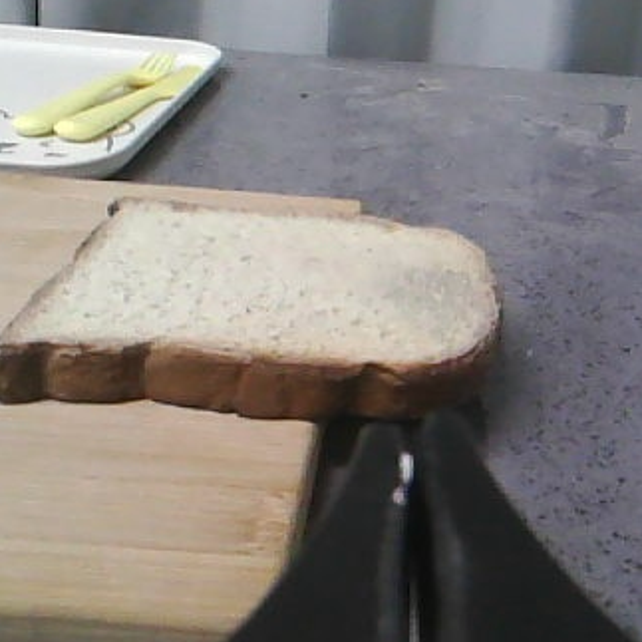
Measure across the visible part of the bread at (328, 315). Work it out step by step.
Real span ≈ 13.7 cm
Endpoints: (30, 298), (498, 325)
Apparent span = sqrt((498 - 30)^2 + (325 - 298)^2) = 469 px
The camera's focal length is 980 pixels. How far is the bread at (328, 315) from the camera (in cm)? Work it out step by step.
Depth = focal length * real span / apparent span = 980 * 13.7 / 469 = 28.6 cm
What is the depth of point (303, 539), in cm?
24.0
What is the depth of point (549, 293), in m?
0.388
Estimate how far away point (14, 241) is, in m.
0.362
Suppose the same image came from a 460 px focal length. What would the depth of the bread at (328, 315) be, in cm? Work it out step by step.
Depth = focal length * real span / apparent span = 460 * 13.7 / 469 = 13.4 cm
